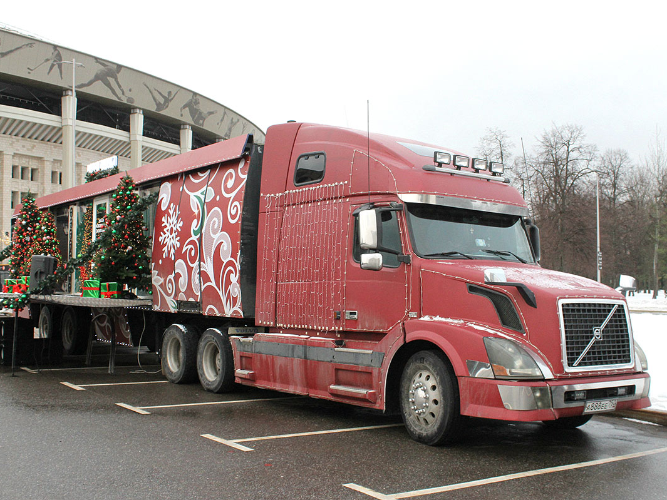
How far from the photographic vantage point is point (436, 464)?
6.13 m

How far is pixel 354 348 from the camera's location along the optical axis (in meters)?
7.83

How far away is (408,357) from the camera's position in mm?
7407

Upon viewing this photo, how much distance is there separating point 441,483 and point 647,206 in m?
51.5

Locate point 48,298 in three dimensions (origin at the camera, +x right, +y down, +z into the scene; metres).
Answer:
(-5.38, 0.92, 12.66)

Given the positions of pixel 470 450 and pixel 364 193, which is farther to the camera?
pixel 364 193

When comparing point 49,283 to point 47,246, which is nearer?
point 49,283

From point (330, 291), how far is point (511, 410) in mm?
2892

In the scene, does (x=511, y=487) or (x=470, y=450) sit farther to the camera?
(x=470, y=450)

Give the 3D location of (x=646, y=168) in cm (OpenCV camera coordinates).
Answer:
(2432, -634, 5155)

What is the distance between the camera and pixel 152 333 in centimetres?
1281

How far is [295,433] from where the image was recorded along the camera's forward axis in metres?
7.42

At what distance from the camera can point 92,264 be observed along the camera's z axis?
555 inches

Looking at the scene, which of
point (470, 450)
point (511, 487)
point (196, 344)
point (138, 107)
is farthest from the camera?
point (138, 107)

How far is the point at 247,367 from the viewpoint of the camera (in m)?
9.45

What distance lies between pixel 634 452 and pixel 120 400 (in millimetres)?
6691

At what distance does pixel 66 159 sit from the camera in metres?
60.9

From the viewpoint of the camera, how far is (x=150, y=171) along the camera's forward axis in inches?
498

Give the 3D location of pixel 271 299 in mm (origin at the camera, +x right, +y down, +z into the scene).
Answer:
(-857, 684, 9231)

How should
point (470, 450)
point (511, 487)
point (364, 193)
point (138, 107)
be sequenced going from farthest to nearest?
point (138, 107), point (364, 193), point (470, 450), point (511, 487)

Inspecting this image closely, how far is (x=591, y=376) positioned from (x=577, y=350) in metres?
0.32

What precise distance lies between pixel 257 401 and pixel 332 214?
124 inches

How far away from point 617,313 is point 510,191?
85.2 inches
